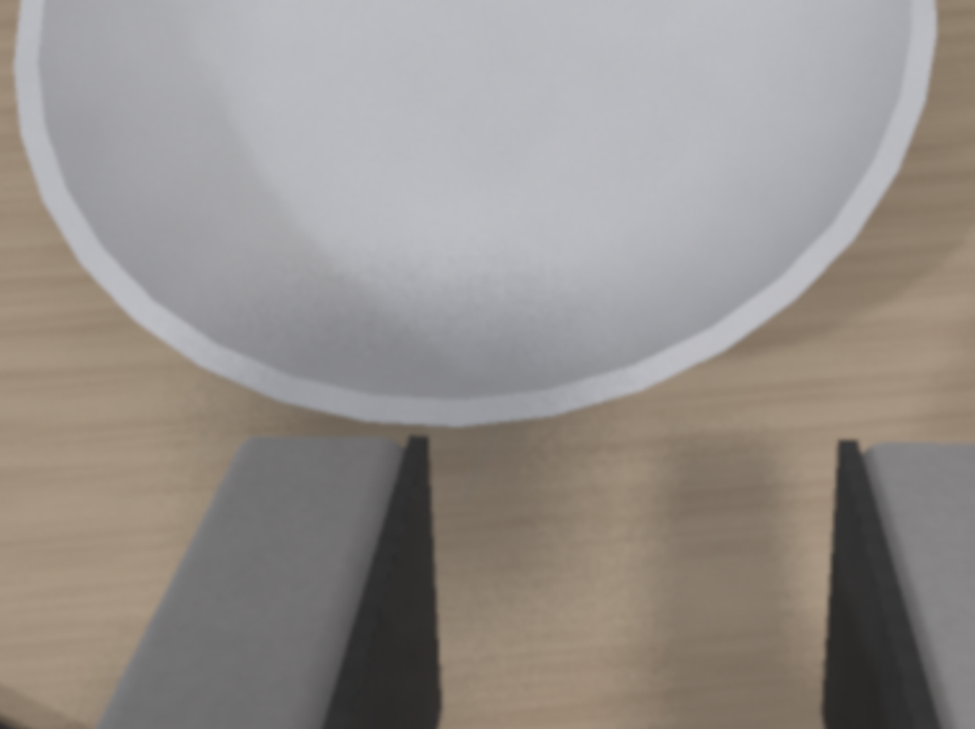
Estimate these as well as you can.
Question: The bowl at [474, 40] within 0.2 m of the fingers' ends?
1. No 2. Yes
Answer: 2

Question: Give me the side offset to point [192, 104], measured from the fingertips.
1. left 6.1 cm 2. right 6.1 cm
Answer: 1

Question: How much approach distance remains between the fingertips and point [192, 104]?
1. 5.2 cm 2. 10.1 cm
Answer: 2

